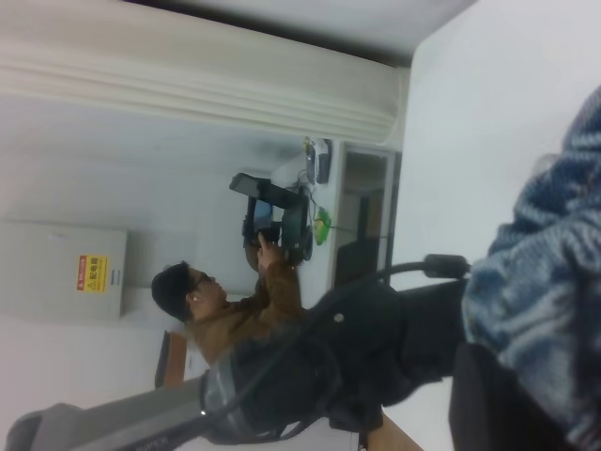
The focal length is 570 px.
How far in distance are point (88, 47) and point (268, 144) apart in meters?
1.587

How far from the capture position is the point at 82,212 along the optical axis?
3.116m

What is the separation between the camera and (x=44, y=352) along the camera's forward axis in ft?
10.332

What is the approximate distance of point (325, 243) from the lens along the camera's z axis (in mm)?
1964

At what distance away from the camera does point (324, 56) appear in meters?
1.027

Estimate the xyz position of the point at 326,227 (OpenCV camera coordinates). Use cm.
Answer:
(10.3, -1.0, 197.4)

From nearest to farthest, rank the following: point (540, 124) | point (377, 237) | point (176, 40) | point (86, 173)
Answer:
point (540, 124)
point (176, 40)
point (377, 237)
point (86, 173)

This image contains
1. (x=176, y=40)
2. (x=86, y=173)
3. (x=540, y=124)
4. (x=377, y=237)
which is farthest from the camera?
(x=86, y=173)

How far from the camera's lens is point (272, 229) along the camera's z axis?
9.070 ft

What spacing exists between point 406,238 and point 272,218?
6.177 ft

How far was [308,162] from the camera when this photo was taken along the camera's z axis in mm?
2189

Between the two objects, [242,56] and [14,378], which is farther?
[14,378]

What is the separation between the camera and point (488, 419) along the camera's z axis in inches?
3.68

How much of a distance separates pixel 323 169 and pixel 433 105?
1.171 m

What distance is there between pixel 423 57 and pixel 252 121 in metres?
0.325

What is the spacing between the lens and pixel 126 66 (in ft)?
3.032

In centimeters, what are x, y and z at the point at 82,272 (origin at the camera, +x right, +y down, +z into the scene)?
(-118.4, 22.9, 318.2)

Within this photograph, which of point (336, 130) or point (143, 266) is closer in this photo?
point (336, 130)

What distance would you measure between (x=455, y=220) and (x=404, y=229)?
18.0 cm

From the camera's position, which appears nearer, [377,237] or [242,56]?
[242,56]

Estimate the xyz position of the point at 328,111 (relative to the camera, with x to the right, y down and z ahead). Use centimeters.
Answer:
(5.8, -22.1, 105.9)

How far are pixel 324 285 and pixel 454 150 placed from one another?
1165mm

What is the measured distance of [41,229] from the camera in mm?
3091
